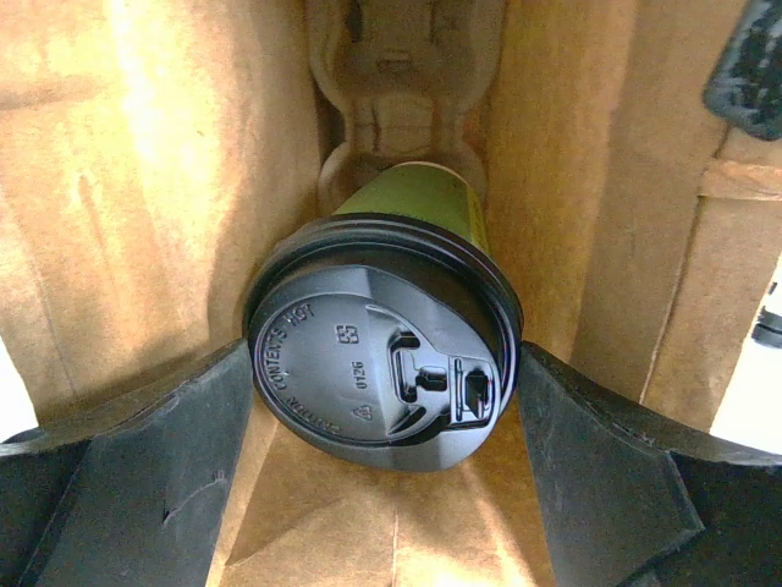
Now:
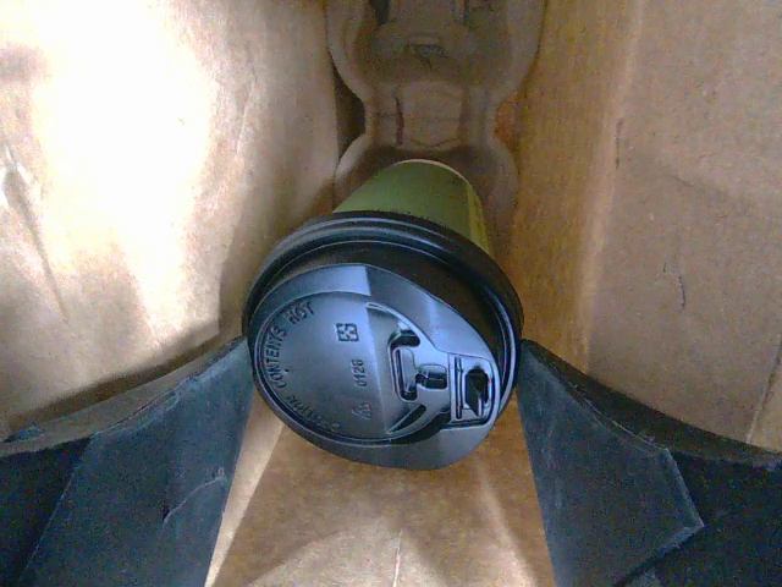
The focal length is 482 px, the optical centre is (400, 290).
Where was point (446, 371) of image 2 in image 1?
moved
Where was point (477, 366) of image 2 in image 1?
moved
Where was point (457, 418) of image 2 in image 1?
moved
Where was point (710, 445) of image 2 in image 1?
on the gripper
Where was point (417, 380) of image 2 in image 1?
moved
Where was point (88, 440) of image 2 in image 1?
on the gripper
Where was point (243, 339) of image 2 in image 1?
on the gripper
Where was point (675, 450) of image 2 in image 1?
on the gripper
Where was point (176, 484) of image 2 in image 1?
on the gripper
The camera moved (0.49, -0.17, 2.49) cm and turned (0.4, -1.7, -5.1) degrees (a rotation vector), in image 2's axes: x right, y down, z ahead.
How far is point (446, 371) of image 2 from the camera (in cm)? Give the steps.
Match in image 1: it moved, so can't triangulate
Depth ≈ 12.4 cm
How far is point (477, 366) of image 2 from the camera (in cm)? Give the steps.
Match in image 1: it moved, so can't triangulate
Depth ≈ 12.2 cm
